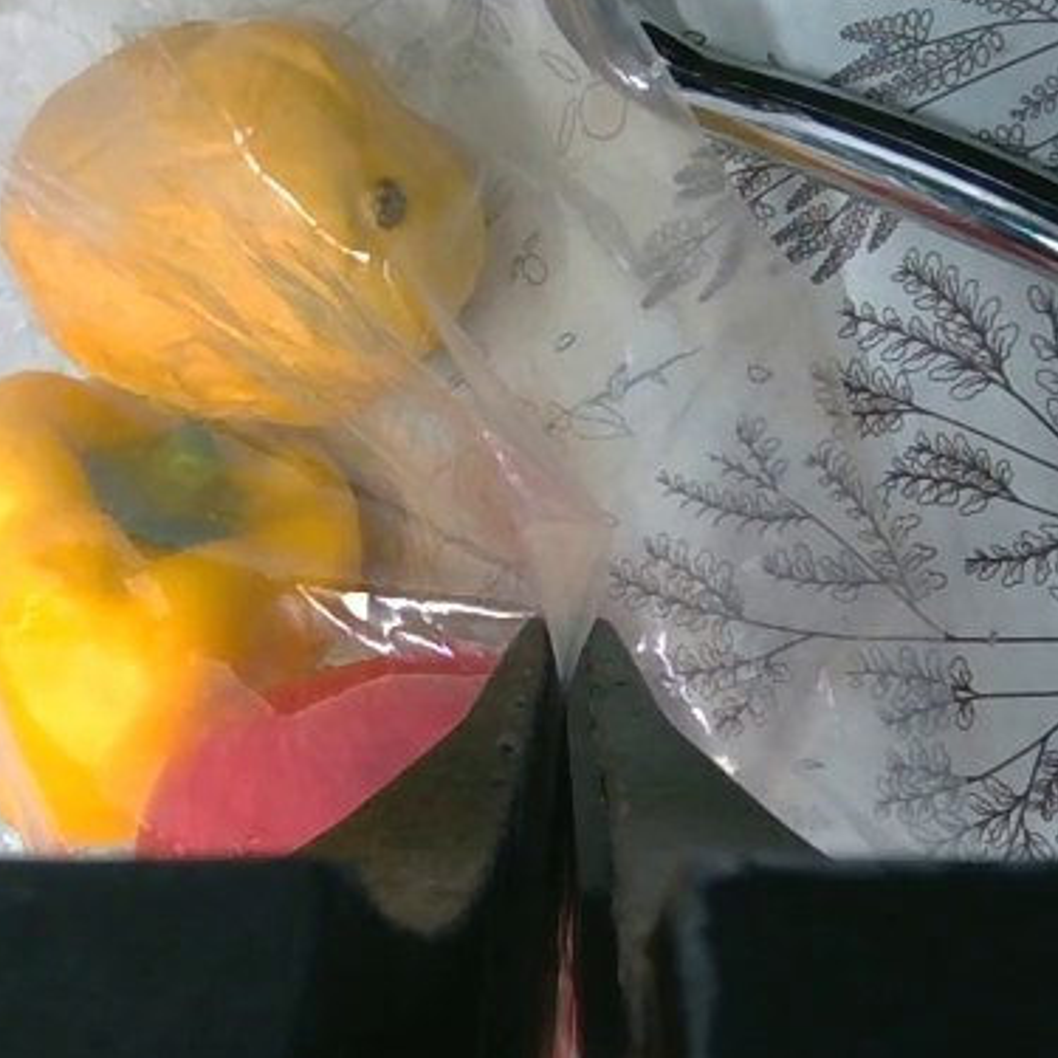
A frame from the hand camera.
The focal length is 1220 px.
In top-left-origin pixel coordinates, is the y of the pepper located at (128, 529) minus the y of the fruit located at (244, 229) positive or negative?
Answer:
positive
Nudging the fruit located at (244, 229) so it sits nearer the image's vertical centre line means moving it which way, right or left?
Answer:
right
